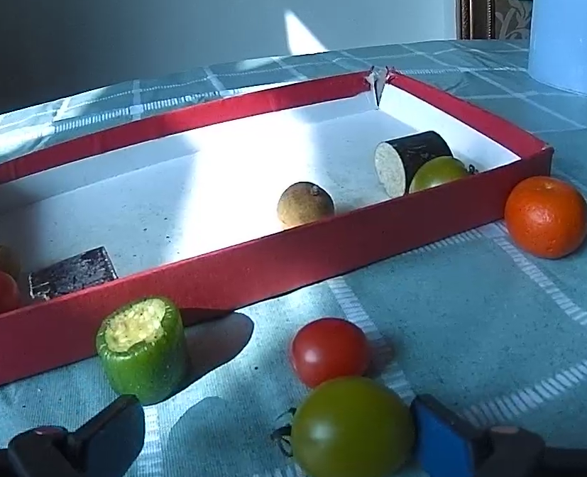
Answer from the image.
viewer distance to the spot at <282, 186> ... 32.5 centimetres
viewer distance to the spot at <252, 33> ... 112.5 centimetres
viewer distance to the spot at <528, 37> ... 101.2 centimetres
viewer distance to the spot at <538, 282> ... 22.7 centimetres
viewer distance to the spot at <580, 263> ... 23.5 centimetres
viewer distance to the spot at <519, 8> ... 98.5 centimetres
